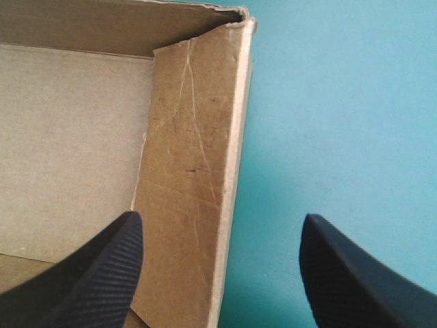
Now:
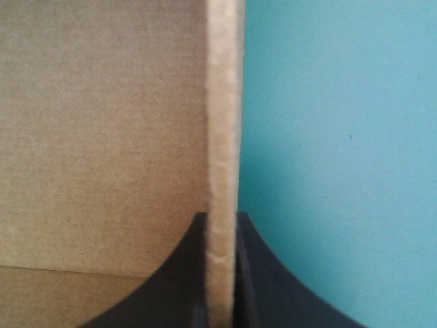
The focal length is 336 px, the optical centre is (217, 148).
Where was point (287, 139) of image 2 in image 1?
[392, 95]
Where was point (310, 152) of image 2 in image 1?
[420, 118]
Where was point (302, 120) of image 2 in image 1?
[418, 72]
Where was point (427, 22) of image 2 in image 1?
out of view
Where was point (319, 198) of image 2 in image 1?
[421, 180]
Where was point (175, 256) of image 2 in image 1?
on the gripper
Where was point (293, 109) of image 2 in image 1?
[407, 55]
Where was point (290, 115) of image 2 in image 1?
[402, 62]
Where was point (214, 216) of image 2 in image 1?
moved
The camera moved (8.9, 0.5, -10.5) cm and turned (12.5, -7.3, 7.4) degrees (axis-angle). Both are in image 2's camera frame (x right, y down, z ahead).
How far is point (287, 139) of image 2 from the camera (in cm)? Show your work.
In image 1: (392, 95)
Lens distortion: small
With the camera's turn undone = (392, 95) rotated by (-12.5, 7.3, -7.4) degrees = (442, 141)
Shift in x = 442 - 287 = 155 px
Pixels from centre = 442 - 217 = 225 px
Depth = (focal length * move right - pixels from centre * move ahead) / shift = (336 * 8.9 - 225 * (-10.5)) / 155 = (2990.4 - (-2362.5)) / 155 = 5352.9 / 155 = 34.5 cm
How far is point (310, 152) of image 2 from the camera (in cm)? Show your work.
In image 1: (420, 118)
Lens distortion: small
With the camera's turn undone = (420, 118) rotated by (-12.5, 7.3, -7.4) degrees = (481, 161)
Shift in x = 481 - 310 = 171 px
Pixels from centre = 481 - 217 = 264 px
Depth = (focal length * move right - pixels from centre * move ahead) / shift = (336 * 8.9 - 264 * (-10.5)) / 171 = (2990.4 - (-2772)) / 171 = 5762.4 / 171 = 33.7 cm
